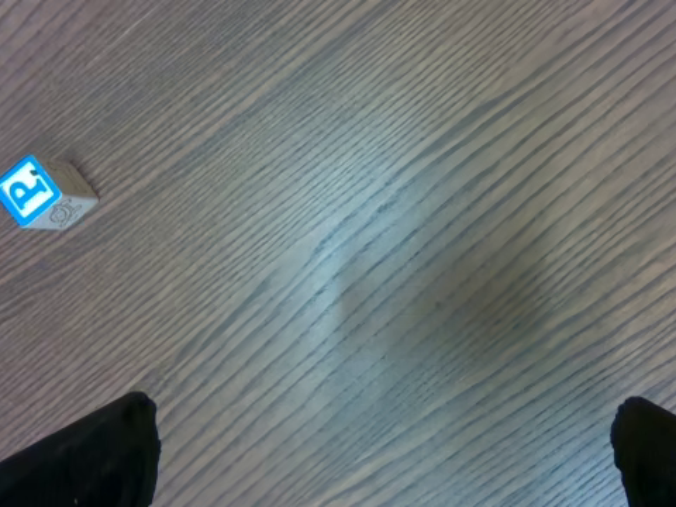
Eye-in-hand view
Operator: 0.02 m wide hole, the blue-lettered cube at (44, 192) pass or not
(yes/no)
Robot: no
